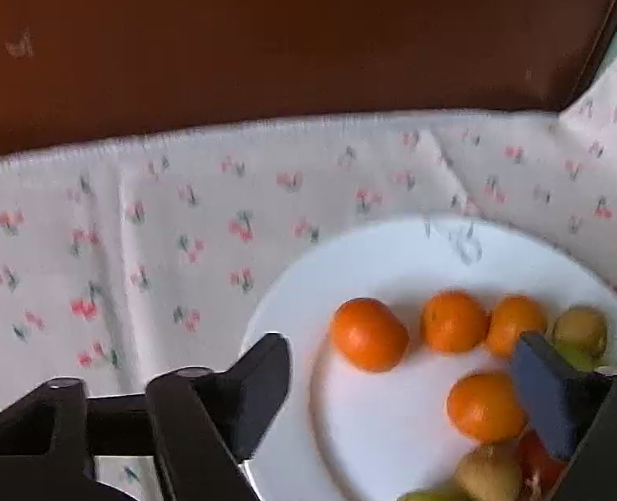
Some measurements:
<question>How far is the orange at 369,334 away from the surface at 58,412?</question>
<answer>6.1 inches.</answer>
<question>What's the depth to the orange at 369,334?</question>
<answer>9.2 inches.</answer>
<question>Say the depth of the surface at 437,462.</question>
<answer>8.9 inches.</answer>
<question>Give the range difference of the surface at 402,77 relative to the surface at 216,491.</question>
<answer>10.8 inches.</answer>
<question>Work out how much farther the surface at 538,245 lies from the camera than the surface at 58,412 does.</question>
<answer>7.9 inches.</answer>
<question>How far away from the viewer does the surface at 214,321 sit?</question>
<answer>10.3 inches.</answer>
